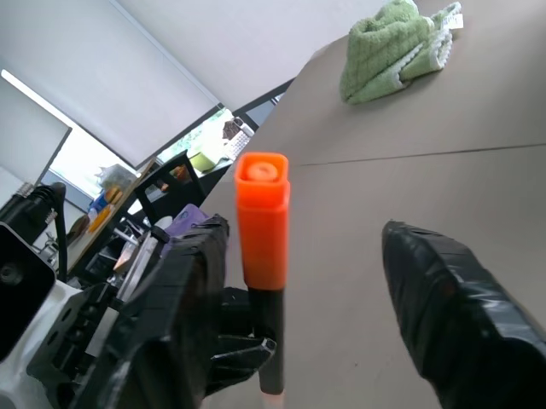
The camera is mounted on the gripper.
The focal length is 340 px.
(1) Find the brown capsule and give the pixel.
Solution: No brown capsule visible
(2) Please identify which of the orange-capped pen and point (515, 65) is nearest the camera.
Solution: The orange-capped pen
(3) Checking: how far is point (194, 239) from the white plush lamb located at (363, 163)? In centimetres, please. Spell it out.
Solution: Not visible
